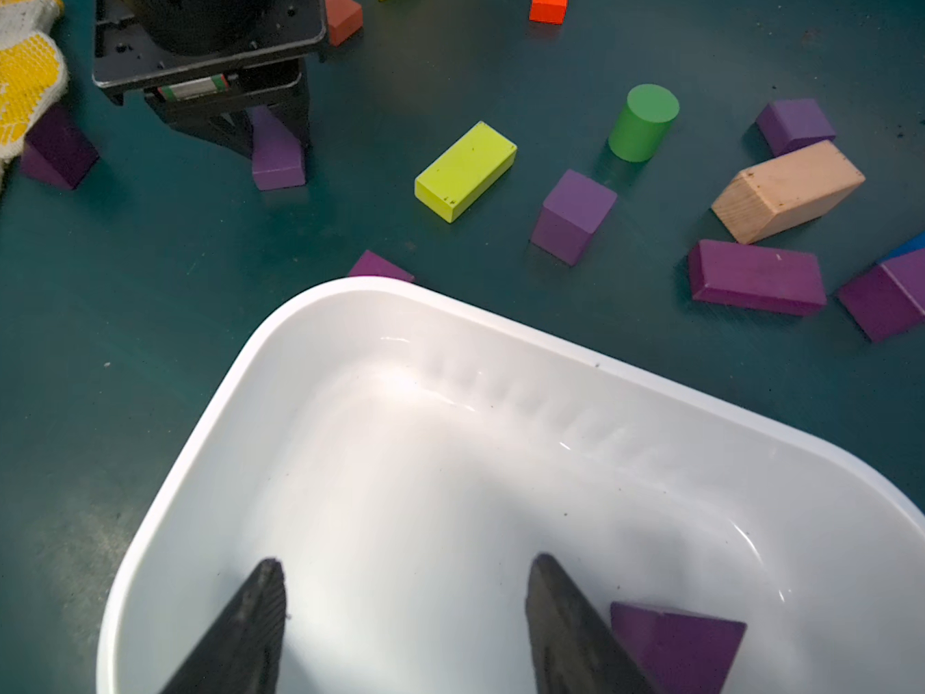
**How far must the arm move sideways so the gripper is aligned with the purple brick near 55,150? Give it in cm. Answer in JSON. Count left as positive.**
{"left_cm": 21}

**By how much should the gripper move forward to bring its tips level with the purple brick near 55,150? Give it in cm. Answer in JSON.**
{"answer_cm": 23}

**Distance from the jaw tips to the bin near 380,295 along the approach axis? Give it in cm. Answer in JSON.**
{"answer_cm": 11}

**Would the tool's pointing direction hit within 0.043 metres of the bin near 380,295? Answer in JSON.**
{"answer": true}

